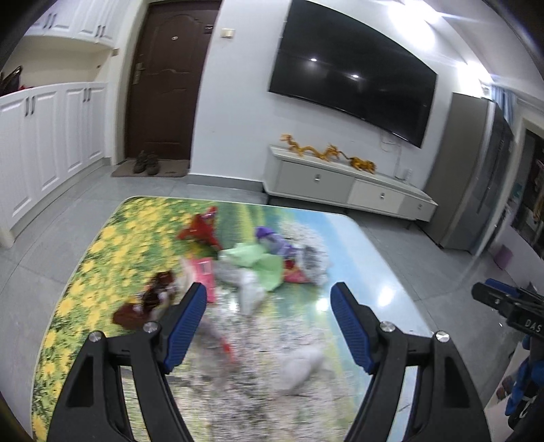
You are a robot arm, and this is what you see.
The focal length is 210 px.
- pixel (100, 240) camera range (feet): 0.9
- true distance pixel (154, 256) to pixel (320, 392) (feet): 1.0
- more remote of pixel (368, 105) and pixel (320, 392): pixel (368, 105)
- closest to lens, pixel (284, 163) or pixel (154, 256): pixel (154, 256)
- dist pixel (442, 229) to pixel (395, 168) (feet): 2.7
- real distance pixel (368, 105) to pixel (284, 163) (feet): 3.0
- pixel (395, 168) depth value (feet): 5.8
